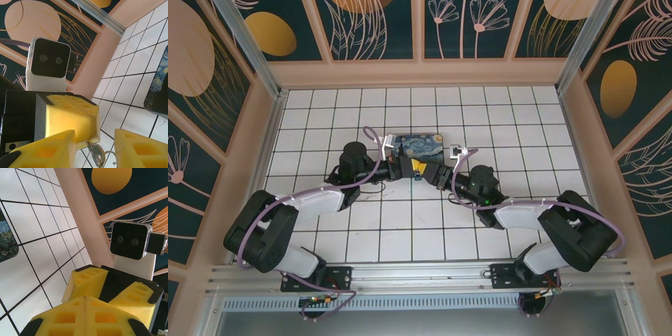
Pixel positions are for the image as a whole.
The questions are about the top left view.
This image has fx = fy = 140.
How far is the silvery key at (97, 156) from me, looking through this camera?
8.8 cm
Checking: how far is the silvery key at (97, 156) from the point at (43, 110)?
5.4 cm
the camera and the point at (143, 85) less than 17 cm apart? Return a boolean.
false
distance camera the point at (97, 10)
73.2 cm
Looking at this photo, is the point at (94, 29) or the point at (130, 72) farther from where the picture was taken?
the point at (94, 29)
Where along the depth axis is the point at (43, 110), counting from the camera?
11.3 cm
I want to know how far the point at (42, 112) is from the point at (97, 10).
75.2 cm
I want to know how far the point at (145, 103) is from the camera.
21.4 cm
